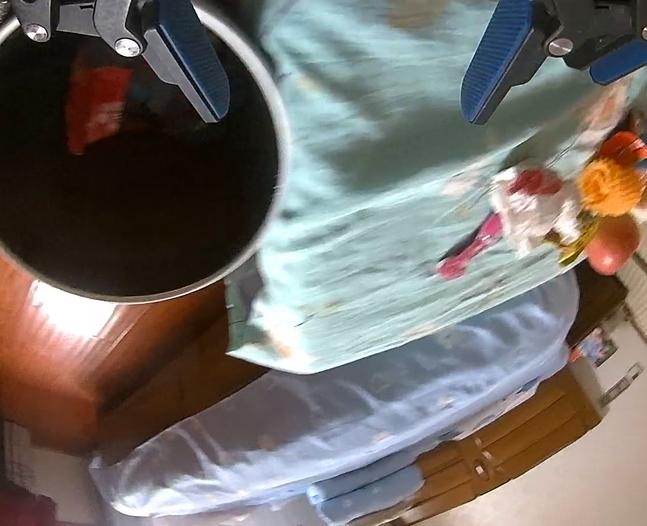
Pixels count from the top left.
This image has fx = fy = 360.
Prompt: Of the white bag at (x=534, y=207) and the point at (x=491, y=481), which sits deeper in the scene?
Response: the point at (x=491, y=481)

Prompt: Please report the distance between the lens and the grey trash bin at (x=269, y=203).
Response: 20 centimetres

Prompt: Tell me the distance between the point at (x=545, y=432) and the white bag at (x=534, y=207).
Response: 244 centimetres

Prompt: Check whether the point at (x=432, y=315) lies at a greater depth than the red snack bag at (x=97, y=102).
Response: yep

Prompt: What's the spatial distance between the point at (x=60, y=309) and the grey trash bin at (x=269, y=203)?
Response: 97 centimetres

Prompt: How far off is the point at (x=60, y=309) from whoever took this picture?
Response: 82 centimetres

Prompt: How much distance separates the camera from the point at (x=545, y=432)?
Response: 185 centimetres

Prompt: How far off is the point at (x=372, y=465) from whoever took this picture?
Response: 152 centimetres

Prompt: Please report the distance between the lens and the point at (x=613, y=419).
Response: 161 centimetres

